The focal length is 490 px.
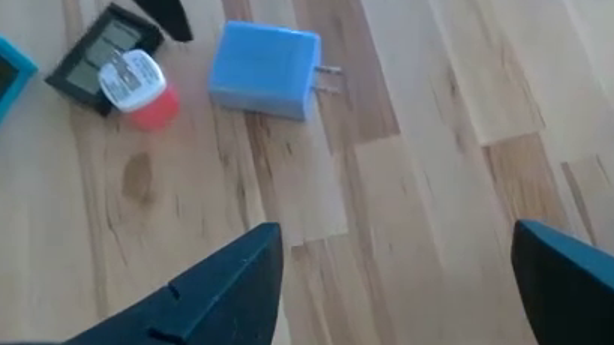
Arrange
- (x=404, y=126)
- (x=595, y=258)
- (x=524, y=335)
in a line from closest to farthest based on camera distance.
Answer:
(x=595, y=258) → (x=524, y=335) → (x=404, y=126)

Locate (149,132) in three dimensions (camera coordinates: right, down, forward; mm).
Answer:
(-91, -24, 297)

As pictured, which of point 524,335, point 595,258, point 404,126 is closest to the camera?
point 595,258

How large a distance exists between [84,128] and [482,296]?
24.8 centimetres

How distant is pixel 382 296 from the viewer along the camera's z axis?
10.28 inches

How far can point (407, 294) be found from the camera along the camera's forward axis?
26.0cm

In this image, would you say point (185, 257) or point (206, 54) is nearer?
point (185, 257)

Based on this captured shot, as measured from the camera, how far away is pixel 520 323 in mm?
252

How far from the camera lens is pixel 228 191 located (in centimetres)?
28.4

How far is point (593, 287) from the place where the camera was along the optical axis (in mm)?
71

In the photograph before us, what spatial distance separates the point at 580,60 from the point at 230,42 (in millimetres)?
220

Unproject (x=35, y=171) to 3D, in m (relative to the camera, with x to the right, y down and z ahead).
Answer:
(-0.153, -0.001, 0.294)

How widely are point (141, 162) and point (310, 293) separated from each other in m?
0.123

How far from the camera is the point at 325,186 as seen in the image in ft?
0.921

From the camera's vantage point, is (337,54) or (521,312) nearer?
(521,312)

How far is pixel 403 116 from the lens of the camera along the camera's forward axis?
0.954ft

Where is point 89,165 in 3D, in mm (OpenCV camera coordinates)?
(-123, -4, 293)

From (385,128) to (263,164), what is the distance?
0.246 feet

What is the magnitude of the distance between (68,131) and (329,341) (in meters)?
0.193

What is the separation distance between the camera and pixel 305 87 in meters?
0.270

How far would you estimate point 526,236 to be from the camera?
0.094 meters

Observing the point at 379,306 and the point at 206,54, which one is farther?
the point at 206,54

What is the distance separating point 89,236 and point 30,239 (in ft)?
0.102
